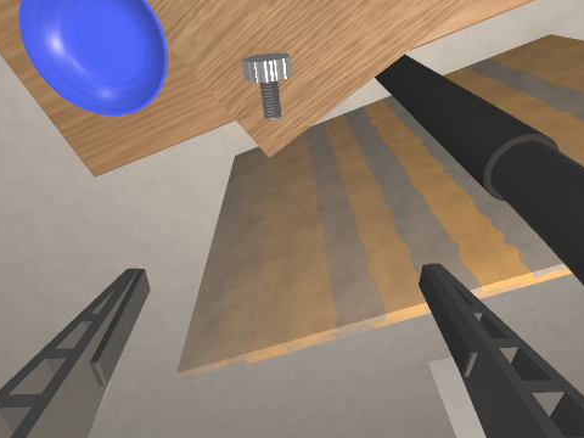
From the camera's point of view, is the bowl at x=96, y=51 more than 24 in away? no
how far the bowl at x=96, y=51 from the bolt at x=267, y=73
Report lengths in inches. 7 in
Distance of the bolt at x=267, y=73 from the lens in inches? 14 in
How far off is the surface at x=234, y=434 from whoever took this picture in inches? 79 in
